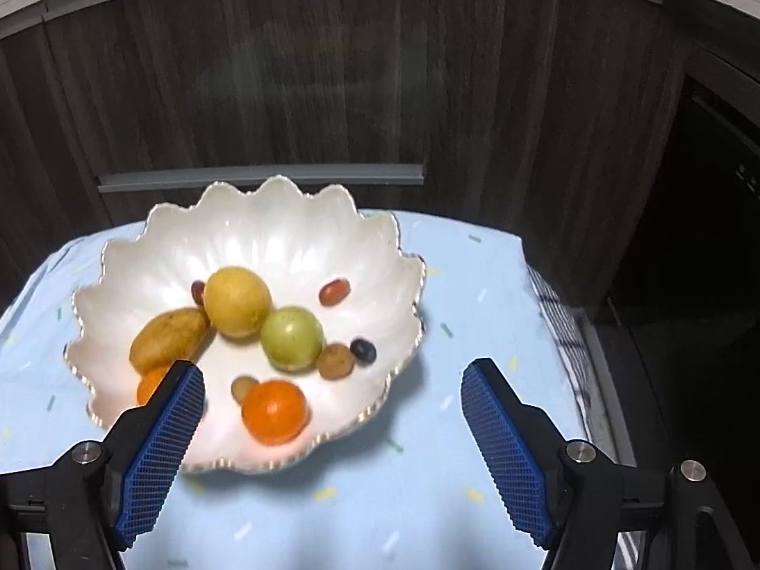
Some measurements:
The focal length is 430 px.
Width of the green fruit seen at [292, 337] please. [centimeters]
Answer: around 4.7 centimeters
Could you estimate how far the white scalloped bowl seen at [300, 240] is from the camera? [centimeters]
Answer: around 41.3 centimeters
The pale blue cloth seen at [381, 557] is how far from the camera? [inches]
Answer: around 8.6 inches
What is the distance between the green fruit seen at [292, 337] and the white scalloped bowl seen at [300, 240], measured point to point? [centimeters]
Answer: around 12.8 centimeters
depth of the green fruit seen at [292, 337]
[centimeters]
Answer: around 30.8 centimeters
